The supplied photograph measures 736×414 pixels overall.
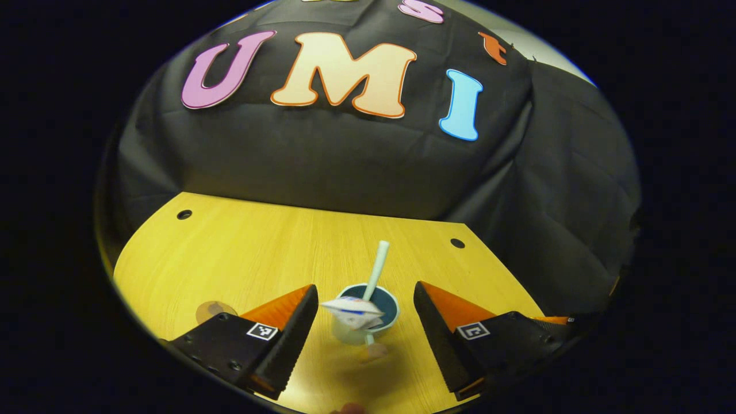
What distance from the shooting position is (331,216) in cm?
53.5

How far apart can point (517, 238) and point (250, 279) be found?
84.1 centimetres

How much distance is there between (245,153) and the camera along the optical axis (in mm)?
404

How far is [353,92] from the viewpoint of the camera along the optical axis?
364 millimetres

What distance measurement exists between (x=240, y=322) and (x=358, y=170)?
47.7 cm

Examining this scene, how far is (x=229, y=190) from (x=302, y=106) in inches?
14.20

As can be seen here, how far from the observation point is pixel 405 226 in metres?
0.581

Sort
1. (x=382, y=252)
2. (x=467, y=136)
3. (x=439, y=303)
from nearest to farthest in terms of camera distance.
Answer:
(x=439, y=303)
(x=382, y=252)
(x=467, y=136)

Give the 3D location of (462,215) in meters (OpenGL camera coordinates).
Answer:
(0.377, -0.019, -0.665)

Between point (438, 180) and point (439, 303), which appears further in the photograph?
point (438, 180)

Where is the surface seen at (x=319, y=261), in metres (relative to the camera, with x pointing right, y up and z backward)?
(-0.101, -0.120, -0.362)

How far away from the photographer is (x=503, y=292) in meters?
0.379

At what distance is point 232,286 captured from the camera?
0.236 m

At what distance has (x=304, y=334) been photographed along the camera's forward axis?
0.092 meters

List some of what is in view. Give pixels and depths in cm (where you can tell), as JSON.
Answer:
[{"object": "wooden desktop", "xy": [253, 259], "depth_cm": 31.4}, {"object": "light green toothbrush", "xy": [376, 269], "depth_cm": 22.3}, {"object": "small round brown coaster", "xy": [211, 311]}, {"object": "white toothpaste tube", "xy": [352, 310]}]

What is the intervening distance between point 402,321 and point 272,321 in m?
0.267

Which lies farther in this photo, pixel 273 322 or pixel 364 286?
pixel 364 286

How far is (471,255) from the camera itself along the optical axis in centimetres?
50.7
